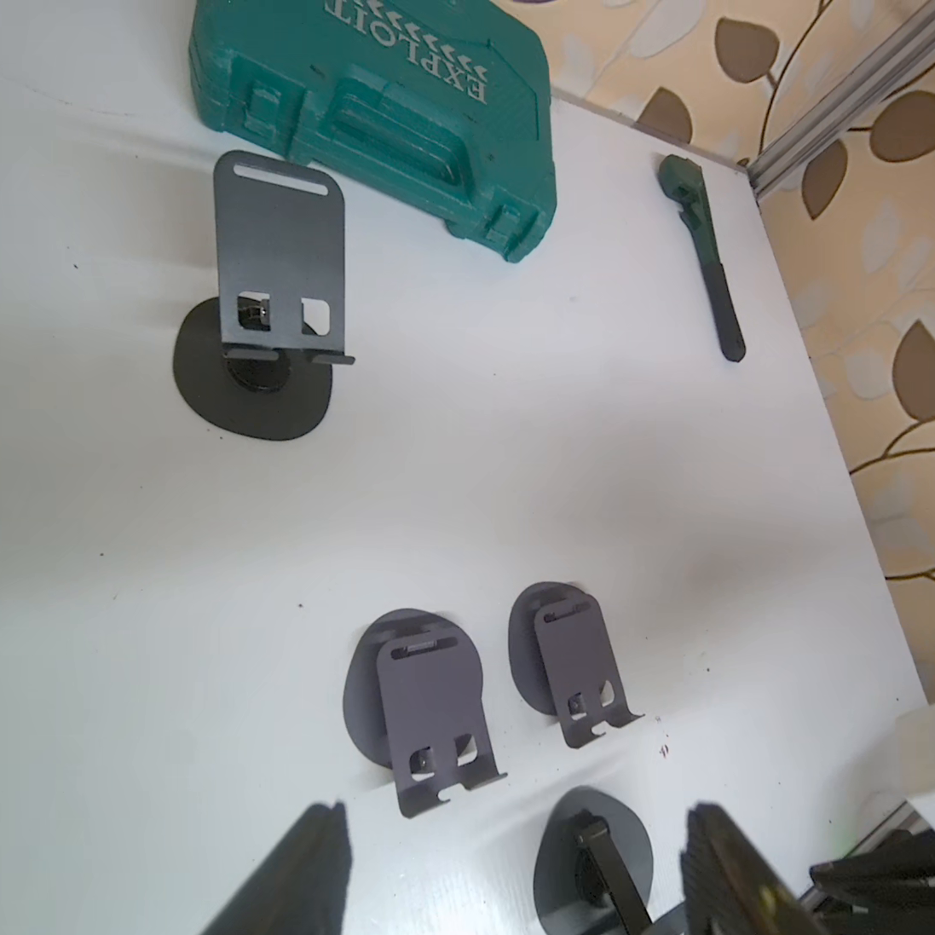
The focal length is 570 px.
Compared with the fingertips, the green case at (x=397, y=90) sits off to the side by 0.080 meters left.
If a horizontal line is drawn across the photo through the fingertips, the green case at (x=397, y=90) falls above it.
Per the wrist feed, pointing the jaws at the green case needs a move up.
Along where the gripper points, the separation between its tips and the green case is 0.392 meters.
